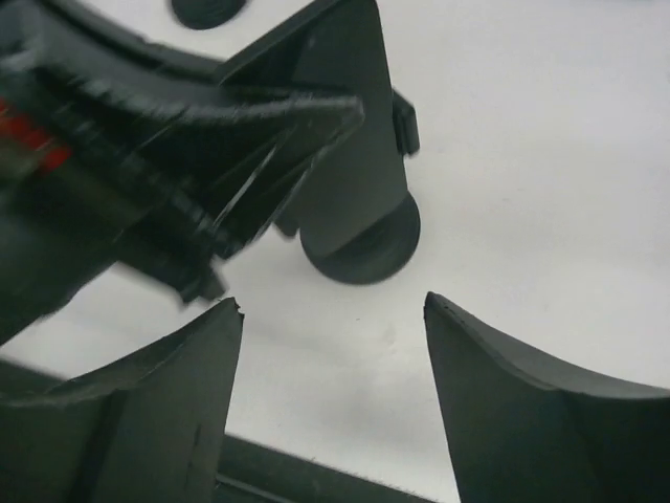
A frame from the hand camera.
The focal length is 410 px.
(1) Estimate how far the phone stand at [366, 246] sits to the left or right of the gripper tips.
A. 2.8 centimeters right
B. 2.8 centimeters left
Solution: A.
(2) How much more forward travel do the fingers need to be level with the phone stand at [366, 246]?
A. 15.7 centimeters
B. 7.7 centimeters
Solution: A.
